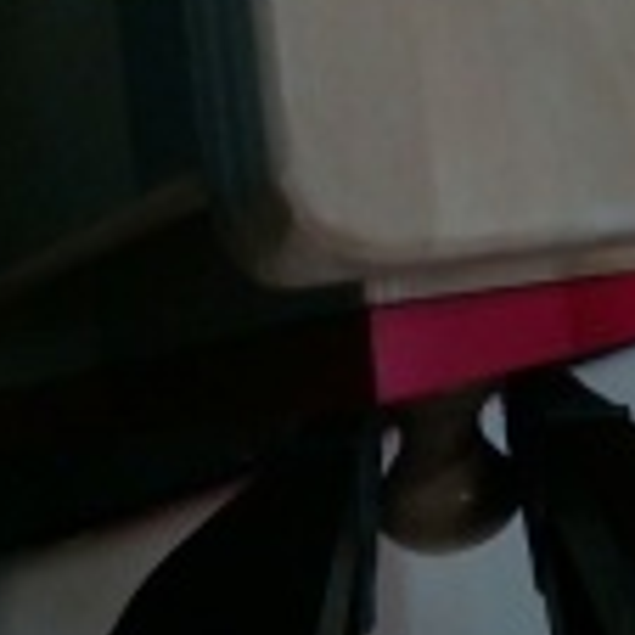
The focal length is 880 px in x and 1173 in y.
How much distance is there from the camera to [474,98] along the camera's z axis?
7.6cm

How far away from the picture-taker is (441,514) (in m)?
0.124

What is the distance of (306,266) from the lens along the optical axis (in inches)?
2.60

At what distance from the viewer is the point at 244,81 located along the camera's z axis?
63 millimetres

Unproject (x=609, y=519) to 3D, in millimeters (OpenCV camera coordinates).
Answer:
(31, 16, 90)

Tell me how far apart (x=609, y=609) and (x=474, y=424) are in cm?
4.0

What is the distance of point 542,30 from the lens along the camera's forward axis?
0.274 feet

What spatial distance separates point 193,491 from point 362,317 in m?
0.093

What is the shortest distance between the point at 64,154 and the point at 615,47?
0.059 m

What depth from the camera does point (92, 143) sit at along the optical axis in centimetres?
8.8

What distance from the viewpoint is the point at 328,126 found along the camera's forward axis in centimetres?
6.5

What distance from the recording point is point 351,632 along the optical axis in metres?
0.106

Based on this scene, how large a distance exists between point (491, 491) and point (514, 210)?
0.180 feet

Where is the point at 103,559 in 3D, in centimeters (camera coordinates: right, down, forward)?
(-3.5, 3.0, 15.2)

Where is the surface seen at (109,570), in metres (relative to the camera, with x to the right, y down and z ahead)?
(-0.034, 0.032, 0.153)

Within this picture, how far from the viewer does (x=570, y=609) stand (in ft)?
0.366
